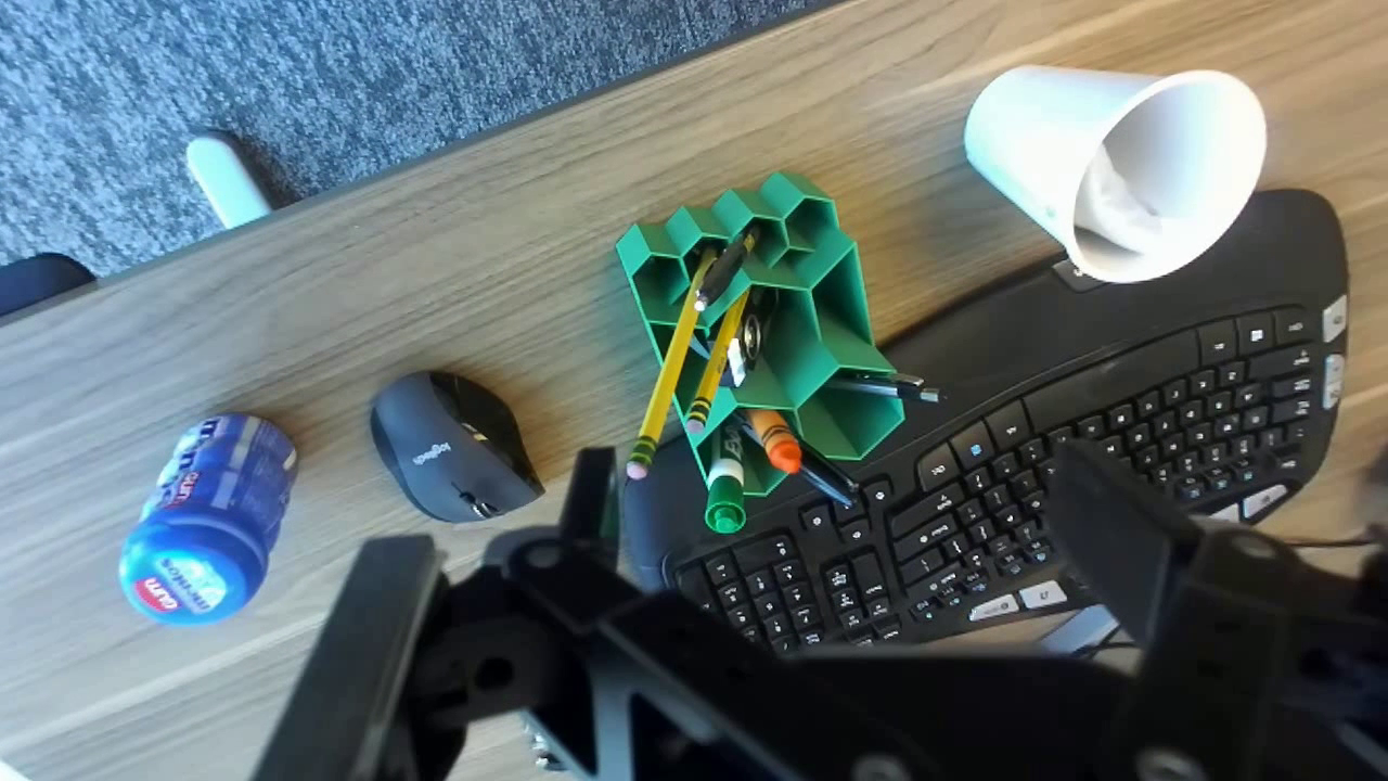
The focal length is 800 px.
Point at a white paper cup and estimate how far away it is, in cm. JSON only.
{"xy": [1178, 126], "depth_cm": 34.6}
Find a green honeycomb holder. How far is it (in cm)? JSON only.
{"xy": [802, 261], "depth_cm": 38.5}
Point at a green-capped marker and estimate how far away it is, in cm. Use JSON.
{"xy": [724, 516], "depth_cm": 35.7}
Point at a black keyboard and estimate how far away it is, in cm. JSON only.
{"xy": [1178, 367], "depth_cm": 47.6}
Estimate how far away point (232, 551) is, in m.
0.340
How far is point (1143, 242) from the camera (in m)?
0.345
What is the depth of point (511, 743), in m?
0.596
